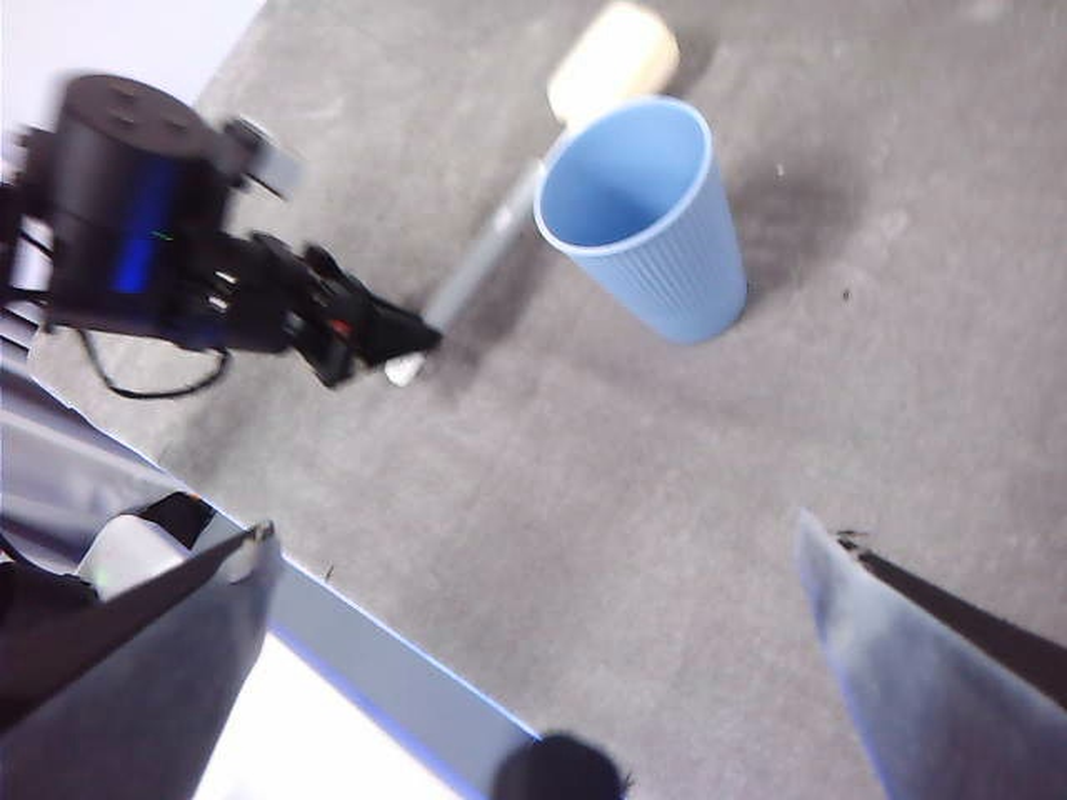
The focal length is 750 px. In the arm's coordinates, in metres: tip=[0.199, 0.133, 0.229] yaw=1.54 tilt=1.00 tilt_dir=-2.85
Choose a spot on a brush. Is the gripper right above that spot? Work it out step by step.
Brush: pixel (487, 257)
Spot straight below the gripper: (785, 726)
Offset right in the picture ≈ -0.142 m
Offset up in the picture ≈ 0.287 m
Picture right, in the arm's axes = (cos(yaw), sin(yaw)) = (cos(1.54), sin(1.54)) = (0.031, 1.000)
Picture up, in the arm's axes = (-sin(yaw), cos(yaw)) = (-1.000, 0.031)
Move = offset right × picture right + offset up × picture up = -0.142 × (0.031, 1.000) + 0.287 × (-1.000, 0.031) = (-0.291, -0.133) m
Target = tip + move = (0.199, 0.133) + (-0.291, -0.133) = (-0.092, 0.000) m
Length of the move = √((-0.291)² + (-0.133)²) = 0.320 m
Lined up (within 0.02 m)? 0.320 ≥ 0.02, so no
